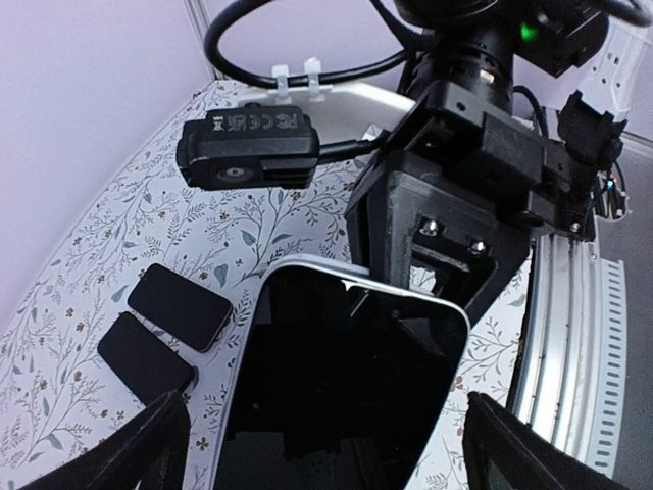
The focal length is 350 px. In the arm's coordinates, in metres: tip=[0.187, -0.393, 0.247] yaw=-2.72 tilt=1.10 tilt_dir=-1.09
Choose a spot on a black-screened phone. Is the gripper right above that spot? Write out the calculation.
Black-screened phone: at (337, 379)
Spot straight below the gripper: (328, 420)
Error right in the picture ≈ 0.003 m
Error up in the picture ≈ 0.013 m
Picture right, in the arm's axes = (cos(yaw), sin(yaw)) = (cos(-2.72), sin(-2.72)) = (-0.912, -0.409)
Picture up, in the arm's axes = (-sin(yaw), cos(yaw)) = (0.409, -0.912)
Move = error right × picture right + error up × picture up = 0.003 × (-0.912, -0.409) + 0.013 × (0.409, -0.912) = (0.003, -0.013) m
New position = tip + move = (0.187, -0.393) + (0.003, -0.013) = (0.190, -0.406) m
Length of the move = √(0.003² + (-0.013)²) = 0.013 m
Lined up (within 0.02 m)? 0.013 < 0.02, so yes
